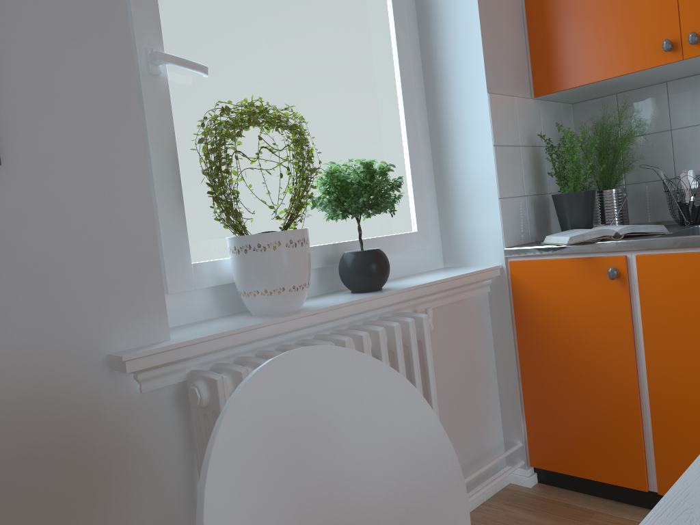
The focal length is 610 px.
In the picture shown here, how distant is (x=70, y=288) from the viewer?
1.19m

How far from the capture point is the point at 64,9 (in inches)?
47.6

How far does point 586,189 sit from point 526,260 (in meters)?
0.37

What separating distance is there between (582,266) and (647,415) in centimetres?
50

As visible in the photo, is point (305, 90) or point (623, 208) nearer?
point (305, 90)

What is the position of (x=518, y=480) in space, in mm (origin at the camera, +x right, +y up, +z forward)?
(677, -814, 2197)

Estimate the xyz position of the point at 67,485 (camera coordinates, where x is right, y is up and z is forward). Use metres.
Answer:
(-0.51, -0.44, 1.17)

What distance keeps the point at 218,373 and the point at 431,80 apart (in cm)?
145

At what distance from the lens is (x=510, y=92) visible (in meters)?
2.24

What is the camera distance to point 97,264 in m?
1.23

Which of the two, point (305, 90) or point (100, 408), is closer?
point (100, 408)

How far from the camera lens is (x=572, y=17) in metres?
2.20

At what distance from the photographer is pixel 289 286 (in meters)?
1.52

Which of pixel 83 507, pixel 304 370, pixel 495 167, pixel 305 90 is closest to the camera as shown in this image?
pixel 304 370

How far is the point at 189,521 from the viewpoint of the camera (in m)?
1.34

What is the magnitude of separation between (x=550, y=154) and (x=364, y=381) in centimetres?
178

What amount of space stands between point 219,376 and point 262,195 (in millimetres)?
640

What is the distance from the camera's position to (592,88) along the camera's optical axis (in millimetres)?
2283

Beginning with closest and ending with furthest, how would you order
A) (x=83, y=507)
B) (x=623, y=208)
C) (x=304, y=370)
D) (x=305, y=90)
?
(x=304, y=370) → (x=83, y=507) → (x=305, y=90) → (x=623, y=208)

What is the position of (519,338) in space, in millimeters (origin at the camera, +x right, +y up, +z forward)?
(666, -292, 2152)

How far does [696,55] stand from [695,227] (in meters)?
0.59

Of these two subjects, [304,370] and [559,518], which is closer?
[304,370]

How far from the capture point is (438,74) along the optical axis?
2.27 m
